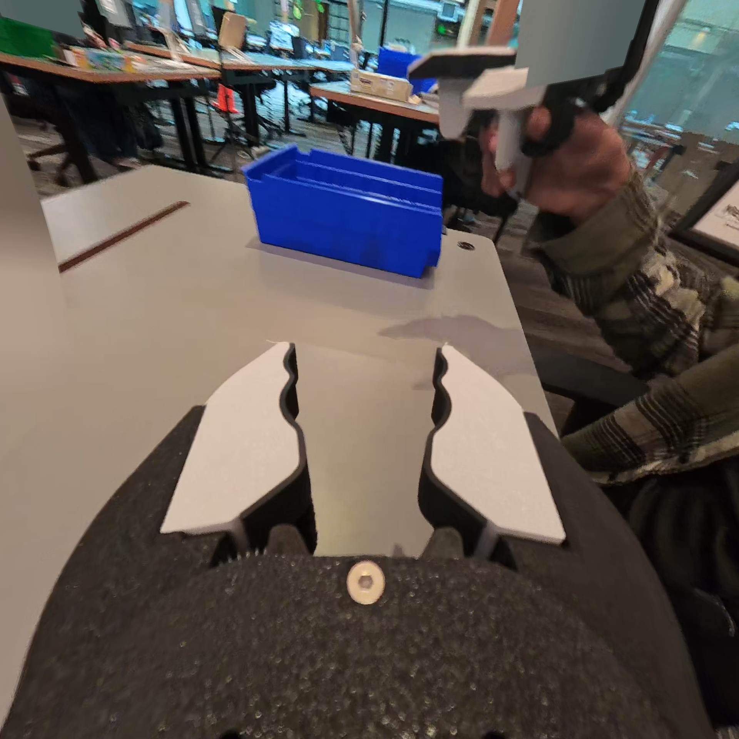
**How far is the spot at (723, 44) from me, looking through this camera? I need it in metres. Answer in JSON.**
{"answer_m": 2.23}

**How far is the spot at (56, 412) from me, looking through this camera? I need it in metres. Answer in JSON.**
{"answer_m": 0.25}

**How far is the spot at (296, 27) from me, looking through this camera? I need it in metres. Answer in JSON.**
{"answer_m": 4.69}

